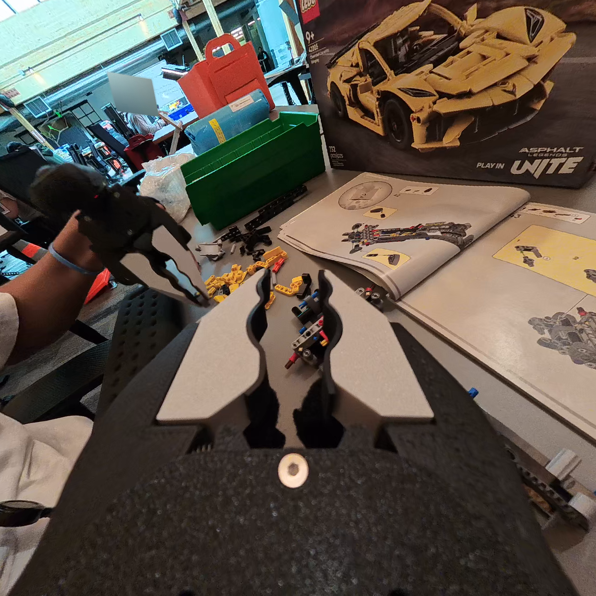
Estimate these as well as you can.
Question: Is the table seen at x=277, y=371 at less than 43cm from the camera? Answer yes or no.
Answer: Yes

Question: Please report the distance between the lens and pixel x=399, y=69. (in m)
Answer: 0.317m

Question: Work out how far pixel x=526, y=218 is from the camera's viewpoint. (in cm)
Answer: 25.5cm

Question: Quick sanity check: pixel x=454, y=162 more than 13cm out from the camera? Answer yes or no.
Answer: Yes

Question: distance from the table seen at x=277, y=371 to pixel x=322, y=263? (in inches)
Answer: 6.1in

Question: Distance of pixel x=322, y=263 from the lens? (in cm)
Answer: 33.2cm

